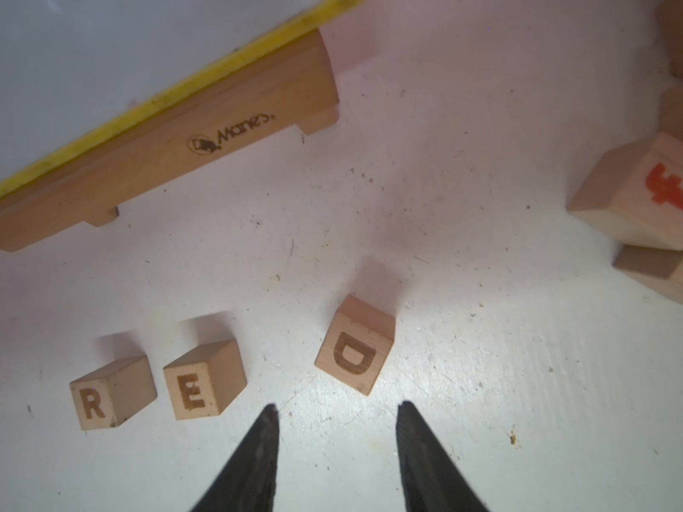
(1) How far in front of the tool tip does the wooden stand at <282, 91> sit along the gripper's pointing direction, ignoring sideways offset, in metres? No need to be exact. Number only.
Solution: 0.07
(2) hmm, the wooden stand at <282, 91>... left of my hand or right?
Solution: left
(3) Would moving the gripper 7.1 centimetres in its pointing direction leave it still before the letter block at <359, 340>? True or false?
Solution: false
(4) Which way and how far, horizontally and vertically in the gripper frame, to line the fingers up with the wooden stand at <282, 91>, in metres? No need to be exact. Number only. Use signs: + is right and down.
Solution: -0.02, -0.09
